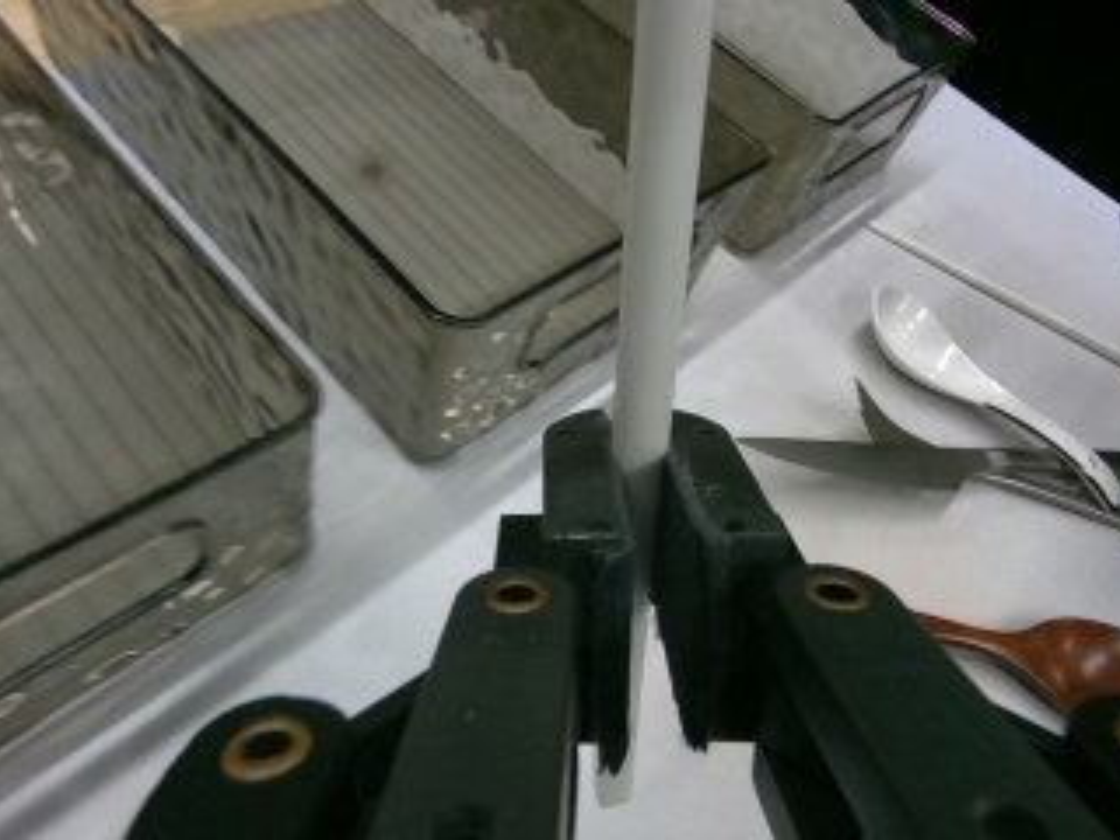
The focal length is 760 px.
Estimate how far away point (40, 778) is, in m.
0.184
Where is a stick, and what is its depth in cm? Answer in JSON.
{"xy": [656, 131], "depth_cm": 7.3}
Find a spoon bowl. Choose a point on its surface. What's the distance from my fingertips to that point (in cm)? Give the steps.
Where the fingertips would meet: pixel (630, 471), depth ≈ 11.4 cm
Spoon bowl: pixel (1079, 659), depth ≈ 26.2 cm
Forward = object depth - fingertip depth = 26.2 - 11.4 = 14.8 cm
Right of the fingertips ≈ 16.9 cm
Down from the fingertips ≈ 7.6 cm
Straight-line distance = sqrt(forward^2 + right^2 + down^2) = sqrt(14.8^2 + 16.9^2 + 7.6^2) = 23.7 cm
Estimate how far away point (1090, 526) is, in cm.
31.9
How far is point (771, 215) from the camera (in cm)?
33.8
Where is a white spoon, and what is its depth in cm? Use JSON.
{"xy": [915, 341], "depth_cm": 33.8}
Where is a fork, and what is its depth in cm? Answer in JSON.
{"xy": [1055, 488], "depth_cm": 31.9}
